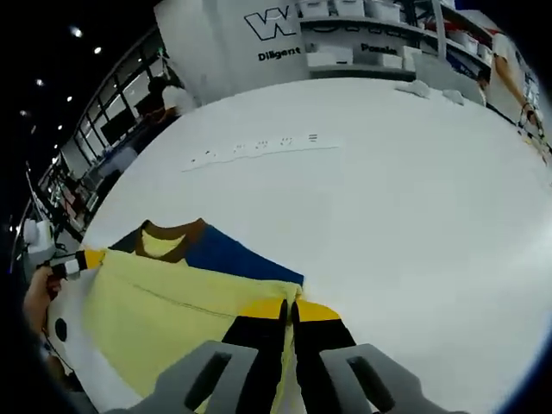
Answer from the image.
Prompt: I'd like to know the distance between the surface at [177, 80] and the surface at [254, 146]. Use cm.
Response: 225.2

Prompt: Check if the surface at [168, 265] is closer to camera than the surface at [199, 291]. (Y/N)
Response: N

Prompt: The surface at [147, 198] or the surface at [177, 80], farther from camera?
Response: surface at [177, 80]

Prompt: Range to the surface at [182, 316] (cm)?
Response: 12.4

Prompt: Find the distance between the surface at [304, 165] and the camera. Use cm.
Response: 22.8

